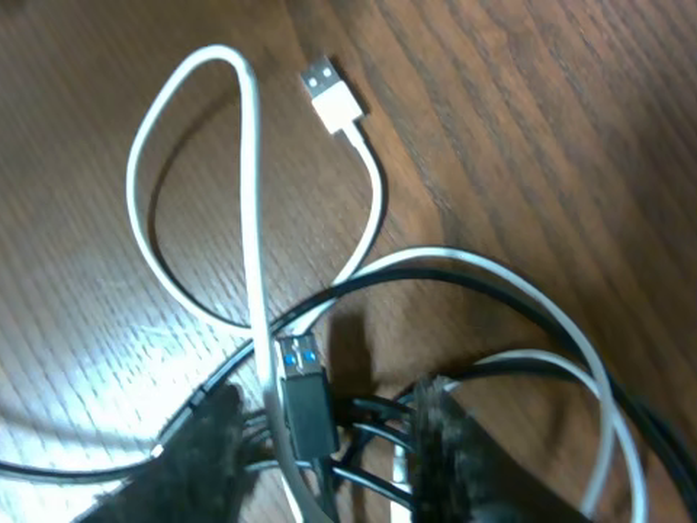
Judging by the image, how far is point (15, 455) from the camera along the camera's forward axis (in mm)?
176

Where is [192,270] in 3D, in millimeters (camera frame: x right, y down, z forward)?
(-59, 4, 174)

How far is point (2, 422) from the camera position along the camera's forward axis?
0.580 ft

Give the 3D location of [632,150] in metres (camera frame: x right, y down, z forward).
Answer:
(0.097, -0.038, 0.166)

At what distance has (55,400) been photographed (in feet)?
0.577

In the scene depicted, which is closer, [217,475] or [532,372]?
[217,475]

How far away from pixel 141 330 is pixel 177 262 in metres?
0.030

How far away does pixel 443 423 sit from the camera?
77mm

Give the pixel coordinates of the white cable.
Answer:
[251,218]

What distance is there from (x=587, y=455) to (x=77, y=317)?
0.630 ft

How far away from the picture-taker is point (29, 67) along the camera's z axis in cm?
17.9

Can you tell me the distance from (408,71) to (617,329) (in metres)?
0.115

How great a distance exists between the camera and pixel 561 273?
0.548 feet

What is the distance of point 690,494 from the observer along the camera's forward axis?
16.1 centimetres

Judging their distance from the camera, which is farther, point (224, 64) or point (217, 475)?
point (224, 64)

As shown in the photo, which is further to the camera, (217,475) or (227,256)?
(227,256)

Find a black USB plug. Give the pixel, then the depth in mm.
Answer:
(305, 400), 144 mm

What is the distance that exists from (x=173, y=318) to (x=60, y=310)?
4.7 cm

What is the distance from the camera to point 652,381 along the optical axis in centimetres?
16.5
